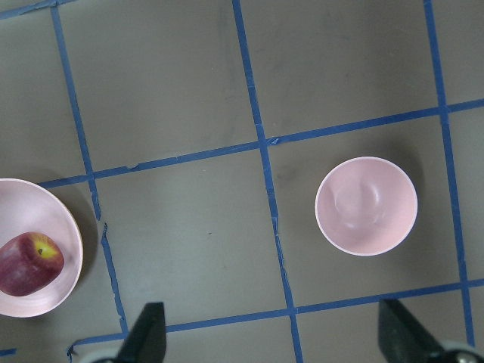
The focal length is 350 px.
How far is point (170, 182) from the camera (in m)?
0.472
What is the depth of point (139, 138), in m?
0.468
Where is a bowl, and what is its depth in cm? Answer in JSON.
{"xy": [365, 206], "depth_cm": 45.5}
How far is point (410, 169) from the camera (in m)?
0.453
